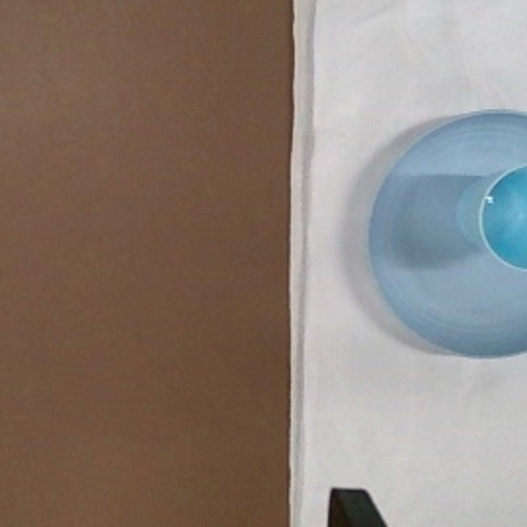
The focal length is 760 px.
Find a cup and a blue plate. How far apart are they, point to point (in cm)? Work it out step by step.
Cup: pixel (526, 213), depth: about 59.1 cm
Blue plate: pixel (469, 305), depth: about 61.6 cm
Difference across the image: about 8.1 cm
Depth difference = 61.6 - 59.1 = 2.5 cm
Straight-line distance = sqrt(difference across the image^2 + depth difference^2) = sqrt(8.1^2 + 2.5^2) = 8.5 cm
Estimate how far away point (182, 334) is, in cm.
64.1
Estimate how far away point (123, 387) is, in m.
0.649
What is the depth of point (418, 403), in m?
0.624
